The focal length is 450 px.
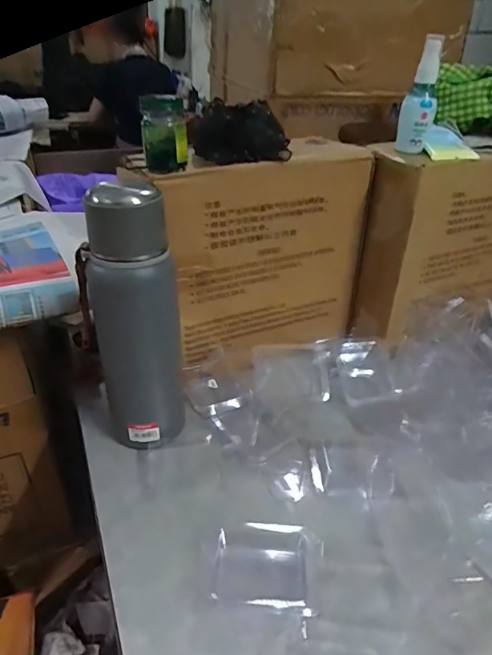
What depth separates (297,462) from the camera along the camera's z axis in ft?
1.56

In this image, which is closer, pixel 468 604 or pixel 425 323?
pixel 468 604

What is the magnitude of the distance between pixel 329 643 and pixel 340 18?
0.73m

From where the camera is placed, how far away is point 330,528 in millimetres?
414

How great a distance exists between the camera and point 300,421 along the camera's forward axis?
525mm

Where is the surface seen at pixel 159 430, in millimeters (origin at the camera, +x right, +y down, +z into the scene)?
(-93, 110, 486)

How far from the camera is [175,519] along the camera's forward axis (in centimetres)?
42.3

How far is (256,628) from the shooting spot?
348mm

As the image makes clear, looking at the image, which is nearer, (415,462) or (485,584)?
(485,584)

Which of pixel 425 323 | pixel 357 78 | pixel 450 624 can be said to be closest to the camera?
pixel 450 624

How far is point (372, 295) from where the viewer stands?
0.63 meters

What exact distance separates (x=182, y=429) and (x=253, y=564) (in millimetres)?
179

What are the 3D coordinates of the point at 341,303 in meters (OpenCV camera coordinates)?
(0.136, -0.034, 0.645)

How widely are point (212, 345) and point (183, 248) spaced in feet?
0.47

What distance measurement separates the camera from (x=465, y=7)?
66.7 centimetres

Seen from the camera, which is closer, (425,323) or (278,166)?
(278,166)

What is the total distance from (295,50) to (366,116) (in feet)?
0.51

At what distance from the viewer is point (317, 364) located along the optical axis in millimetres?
599

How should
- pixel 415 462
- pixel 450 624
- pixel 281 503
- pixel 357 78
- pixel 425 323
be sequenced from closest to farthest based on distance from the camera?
pixel 450 624
pixel 281 503
pixel 415 462
pixel 425 323
pixel 357 78

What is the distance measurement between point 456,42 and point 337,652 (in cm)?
79.6

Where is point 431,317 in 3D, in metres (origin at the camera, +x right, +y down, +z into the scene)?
(0.251, -0.014, 0.613)

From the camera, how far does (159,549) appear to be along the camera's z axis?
0.40 meters

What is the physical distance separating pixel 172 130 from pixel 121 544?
39.1cm
